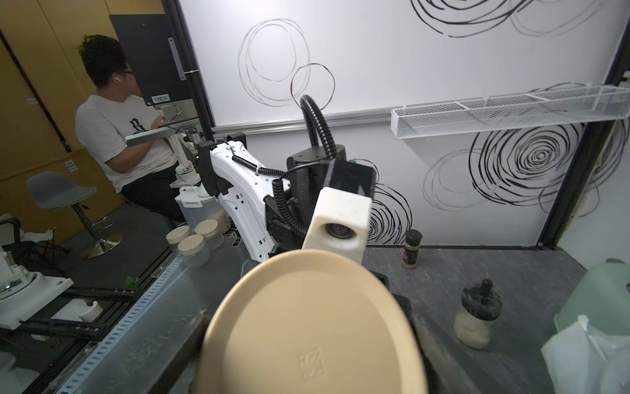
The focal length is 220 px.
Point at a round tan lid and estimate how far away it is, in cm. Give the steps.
Location: (309, 329)
Edges: (211, 321), (407, 321)
Apparent size = 407 − 211 = 196 px
Real size ≈ 6.7 cm
Depth = focal length × real size ÷ apparent size = 220 × 6.7 ÷ 196 = 7.5 cm
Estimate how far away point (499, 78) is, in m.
0.531
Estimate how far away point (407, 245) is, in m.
0.609
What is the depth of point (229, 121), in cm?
68.3
